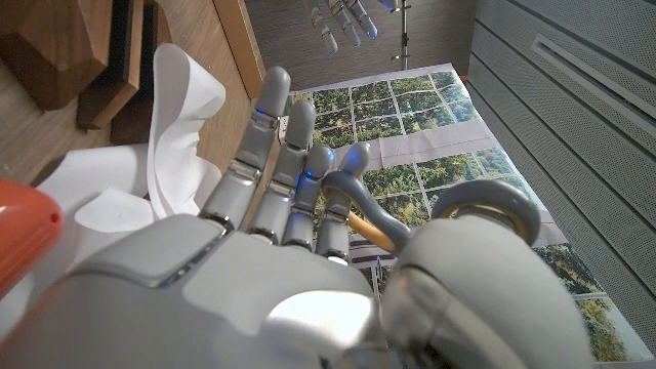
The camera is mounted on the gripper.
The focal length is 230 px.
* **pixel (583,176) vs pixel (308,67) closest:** Pixel (583,176).
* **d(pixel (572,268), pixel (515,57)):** 154cm.
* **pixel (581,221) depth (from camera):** 125cm.
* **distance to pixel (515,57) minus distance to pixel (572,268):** 97cm.
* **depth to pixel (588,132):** 116cm.
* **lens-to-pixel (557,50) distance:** 127cm.
